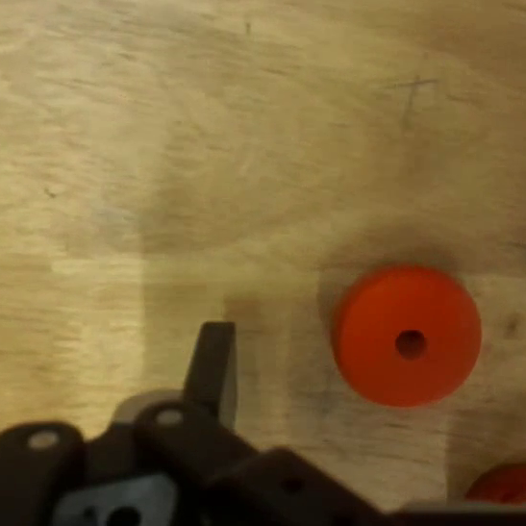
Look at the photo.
Hey, how wide's the orange disc @ (409, 332) in centimeters? Return JSON.
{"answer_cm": 3.6}
How much distance separates the camera from the orange disc @ (409, 332) in centimeters? Return JSON.
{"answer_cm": 17.3}
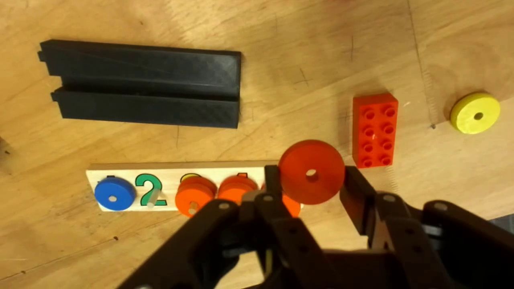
Hey, how wide's the blue disc @ (115, 191) in centimeters? Return JSON.
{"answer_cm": 3.6}
How much distance separates the camera from the blue disc @ (115, 191) in centimeters? Return JSON.
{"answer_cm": 28.1}
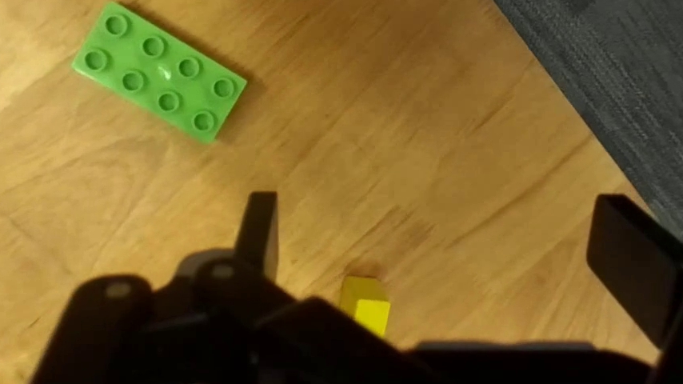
Hey, how wide's the green block @ (133, 58) in centimeters? Return JSON.
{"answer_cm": 3.1}
How much distance separates the camera from the yellow block @ (365, 303) in centimeters? Return JSON.
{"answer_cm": 25.5}
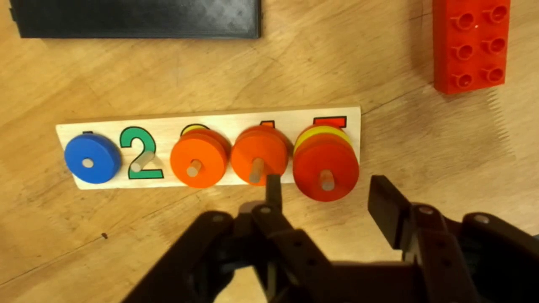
How much distance separates the camera from the orange disc @ (197, 146) in centimeters? Return JSON.
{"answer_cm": 19.2}
